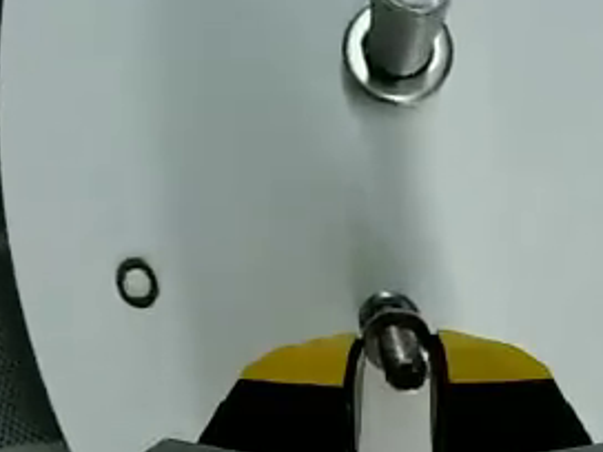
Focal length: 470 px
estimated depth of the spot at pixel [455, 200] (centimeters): 16.0
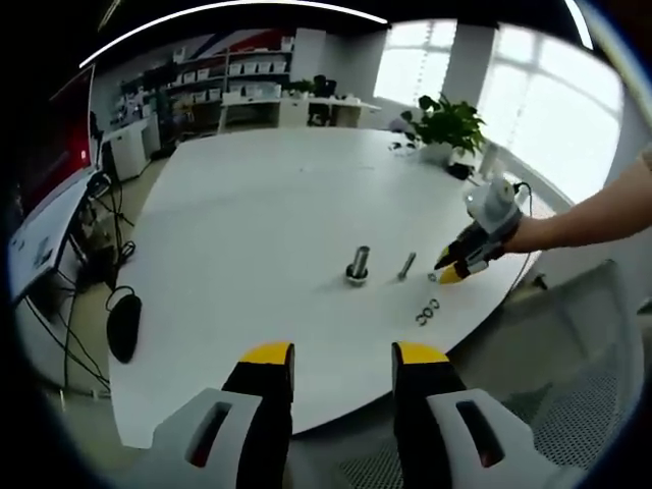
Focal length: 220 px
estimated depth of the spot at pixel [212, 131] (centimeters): 326.4
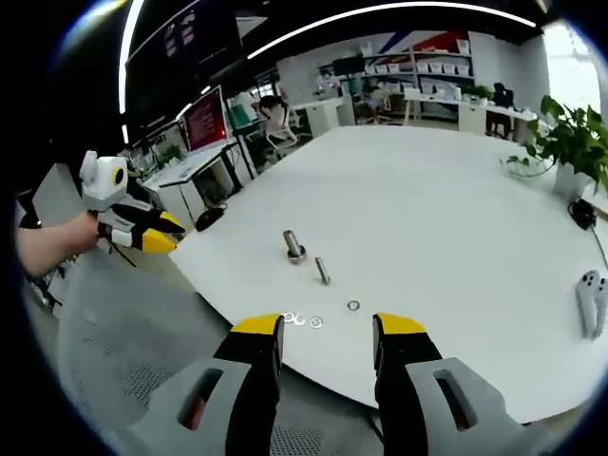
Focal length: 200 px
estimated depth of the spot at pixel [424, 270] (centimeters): 29.7
